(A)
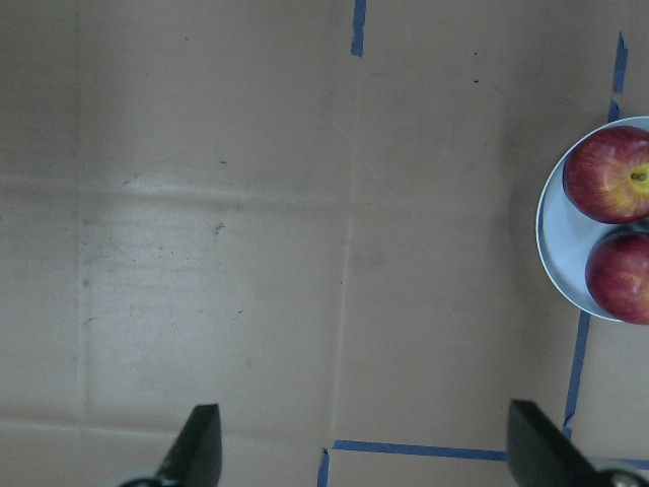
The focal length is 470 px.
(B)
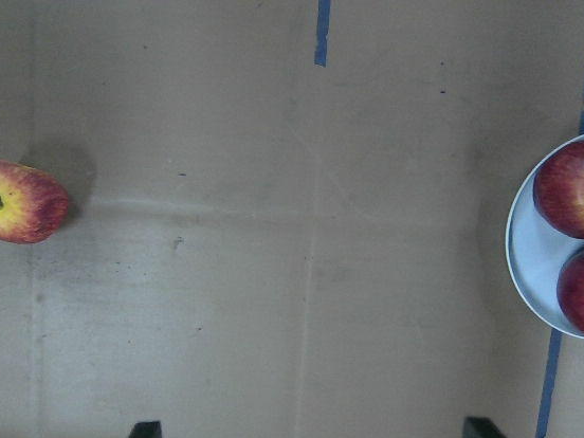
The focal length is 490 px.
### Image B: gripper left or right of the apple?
right

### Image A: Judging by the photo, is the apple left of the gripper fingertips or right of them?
right

